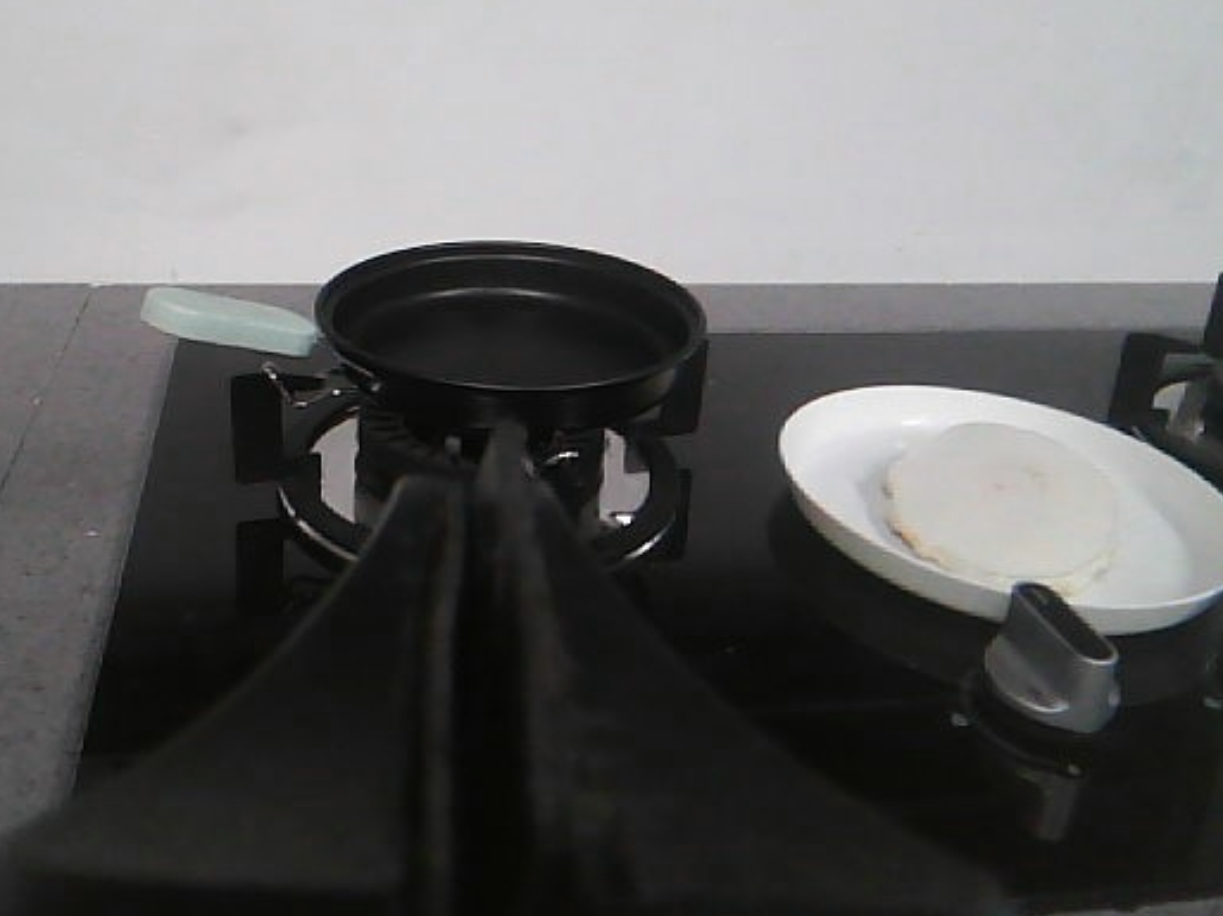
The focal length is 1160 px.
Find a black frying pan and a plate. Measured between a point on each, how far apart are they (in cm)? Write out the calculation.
Black frying pan: pixel (469, 336), depth: about 54.1 cm
Plate: pixel (1178, 557), depth: about 48.5 cm
Offset across the image: about 30.6 cm
Depth offset = 54.1 - 48.5 = 5.6 cm
Straight-line distance = sqrt(offset across the image^2 + depth offset^2) = sqrt(30.6^2 + 5.6^2) = 31.1 cm
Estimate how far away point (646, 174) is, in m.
0.77
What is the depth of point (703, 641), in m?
0.43
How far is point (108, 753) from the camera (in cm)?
36.2
